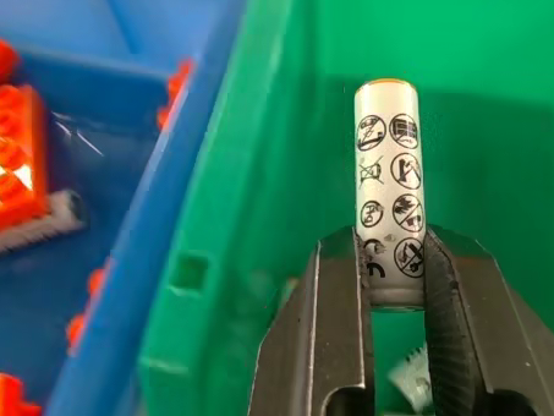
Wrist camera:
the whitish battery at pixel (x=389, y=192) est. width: 1.3 cm.
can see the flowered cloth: No.
